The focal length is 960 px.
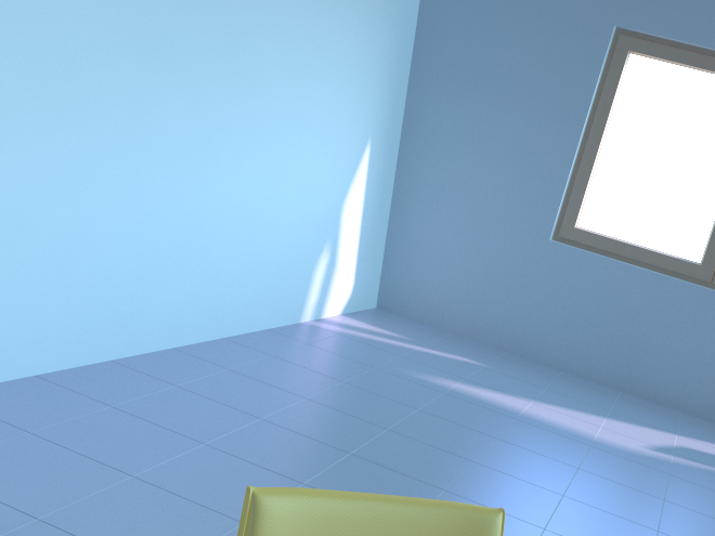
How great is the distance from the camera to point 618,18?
5323mm

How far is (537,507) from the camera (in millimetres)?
3264

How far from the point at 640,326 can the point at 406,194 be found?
1595 millimetres

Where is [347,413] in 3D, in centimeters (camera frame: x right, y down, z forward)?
(-4, 57, 375)

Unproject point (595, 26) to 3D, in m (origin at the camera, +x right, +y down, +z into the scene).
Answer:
(1.34, -1.37, 5.37)

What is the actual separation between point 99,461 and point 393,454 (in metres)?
1.09

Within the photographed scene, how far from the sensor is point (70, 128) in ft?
10.1

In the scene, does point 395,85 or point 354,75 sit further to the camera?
point 395,85

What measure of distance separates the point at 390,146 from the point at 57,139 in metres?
2.89

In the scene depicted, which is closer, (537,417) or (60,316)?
(60,316)

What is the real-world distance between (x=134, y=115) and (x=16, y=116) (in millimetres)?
527

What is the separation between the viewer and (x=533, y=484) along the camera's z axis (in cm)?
348

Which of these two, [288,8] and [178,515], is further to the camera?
[288,8]

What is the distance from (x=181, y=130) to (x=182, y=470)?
4.40ft

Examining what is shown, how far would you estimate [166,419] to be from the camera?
10.5ft

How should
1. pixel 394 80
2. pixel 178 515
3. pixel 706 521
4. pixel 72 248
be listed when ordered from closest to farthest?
pixel 178 515
pixel 72 248
pixel 706 521
pixel 394 80

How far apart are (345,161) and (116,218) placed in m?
1.87

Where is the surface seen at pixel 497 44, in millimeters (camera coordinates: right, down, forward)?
(819, -1301, 5577)

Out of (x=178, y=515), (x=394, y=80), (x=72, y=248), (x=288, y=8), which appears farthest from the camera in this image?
(x=394, y=80)

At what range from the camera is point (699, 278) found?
529 centimetres

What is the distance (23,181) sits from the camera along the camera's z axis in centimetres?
297

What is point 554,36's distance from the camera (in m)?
5.46

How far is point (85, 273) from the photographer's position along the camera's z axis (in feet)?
11.0
